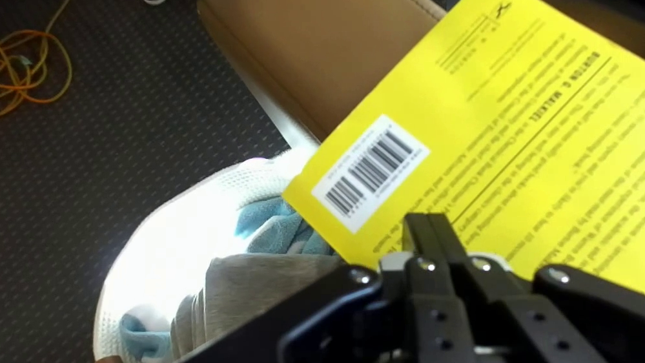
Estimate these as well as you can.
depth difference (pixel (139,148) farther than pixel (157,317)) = 52 centimetres
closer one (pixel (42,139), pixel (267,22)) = pixel (267,22)
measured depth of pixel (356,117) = 20 centimetres
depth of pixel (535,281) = 12 centimetres
